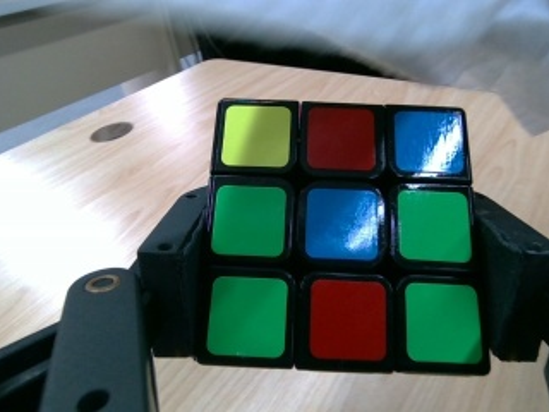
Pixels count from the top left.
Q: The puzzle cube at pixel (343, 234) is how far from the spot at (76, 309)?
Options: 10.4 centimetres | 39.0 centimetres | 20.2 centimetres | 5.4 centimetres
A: 5.4 centimetres
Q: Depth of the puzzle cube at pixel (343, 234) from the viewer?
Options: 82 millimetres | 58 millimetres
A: 82 millimetres
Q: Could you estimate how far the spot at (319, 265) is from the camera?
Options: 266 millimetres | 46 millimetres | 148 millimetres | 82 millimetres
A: 82 millimetres
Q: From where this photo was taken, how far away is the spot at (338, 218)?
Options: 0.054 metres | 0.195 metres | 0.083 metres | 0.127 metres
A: 0.083 metres
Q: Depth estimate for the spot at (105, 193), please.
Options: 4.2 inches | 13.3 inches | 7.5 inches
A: 13.3 inches
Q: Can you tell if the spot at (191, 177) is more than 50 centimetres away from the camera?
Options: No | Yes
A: No
